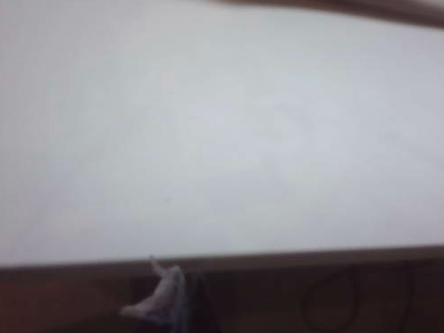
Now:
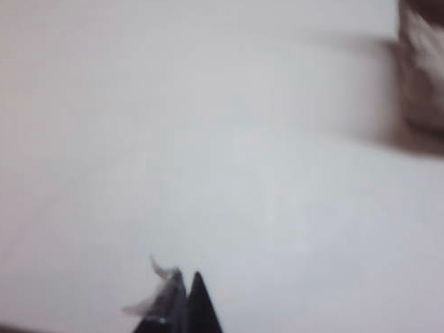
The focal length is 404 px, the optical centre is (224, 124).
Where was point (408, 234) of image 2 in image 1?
[222, 88]
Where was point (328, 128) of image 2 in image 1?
out of view
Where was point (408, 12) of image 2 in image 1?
out of view
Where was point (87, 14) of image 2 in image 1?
out of view
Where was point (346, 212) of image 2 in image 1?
[156, 75]
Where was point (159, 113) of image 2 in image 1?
out of view
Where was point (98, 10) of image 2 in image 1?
out of view
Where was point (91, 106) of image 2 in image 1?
out of view
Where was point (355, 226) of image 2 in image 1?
[165, 88]
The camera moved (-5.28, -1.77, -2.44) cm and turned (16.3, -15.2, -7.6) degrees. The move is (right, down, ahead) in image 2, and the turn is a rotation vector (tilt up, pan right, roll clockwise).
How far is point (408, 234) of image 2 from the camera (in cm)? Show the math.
Same point in image 1: (222, 88)
Lens distortion: small
With the camera's turn undone = (222, 88) rotated by (-16.3, 15.2, 7.6) degrees = (330, 213)
Disparity in x = 330 - 408 = -78 px
Pixels from centre = 330 - 224 = 106 px
Depth = (focal length * move right - pixels from centre * move ahead) / disparity = (404 * (-5.28) - 106 * (-2.44)) / (-78) = (-2133.12 - (-258.64)) / (-78) = -1874.48 / (-78) = 24.0 cm
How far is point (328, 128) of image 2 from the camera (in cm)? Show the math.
Same point in image 1: out of view, so can't triangulate
Estimated depth ≈ 30.6 cm
